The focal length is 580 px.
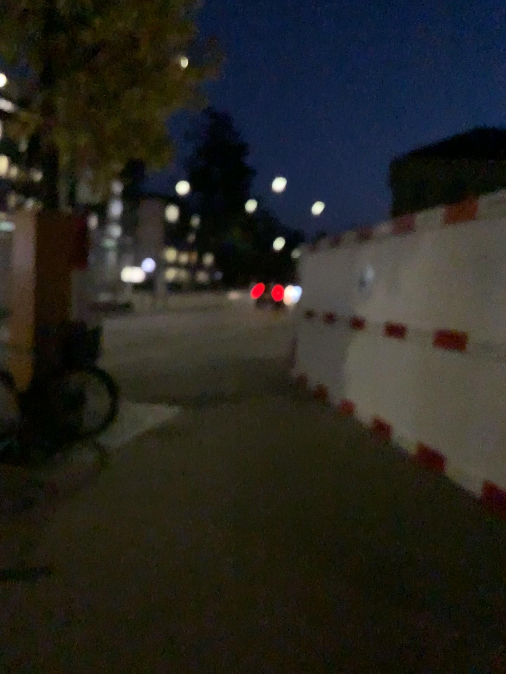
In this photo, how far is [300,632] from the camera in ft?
7.60

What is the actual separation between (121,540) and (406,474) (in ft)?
7.62

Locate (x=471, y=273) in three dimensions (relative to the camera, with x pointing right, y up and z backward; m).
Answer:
(1.63, 0.41, -4.25)

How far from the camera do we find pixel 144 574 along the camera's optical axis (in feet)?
8.89

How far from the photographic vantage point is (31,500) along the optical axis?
11.6 ft

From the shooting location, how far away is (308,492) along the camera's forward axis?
12.8 ft

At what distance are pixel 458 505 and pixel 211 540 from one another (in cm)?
175

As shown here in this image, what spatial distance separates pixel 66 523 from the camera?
323 cm

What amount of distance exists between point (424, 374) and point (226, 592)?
297cm

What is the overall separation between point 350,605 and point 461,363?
7.79 ft

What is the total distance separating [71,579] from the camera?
8.66ft

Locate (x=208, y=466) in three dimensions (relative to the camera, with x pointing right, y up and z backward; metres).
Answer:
(-0.33, -1.04, -4.38)

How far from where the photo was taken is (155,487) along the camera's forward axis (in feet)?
12.7

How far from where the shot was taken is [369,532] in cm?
330

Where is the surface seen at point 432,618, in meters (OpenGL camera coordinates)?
(0.77, -1.24, -2.46)

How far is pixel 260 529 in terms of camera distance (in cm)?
327
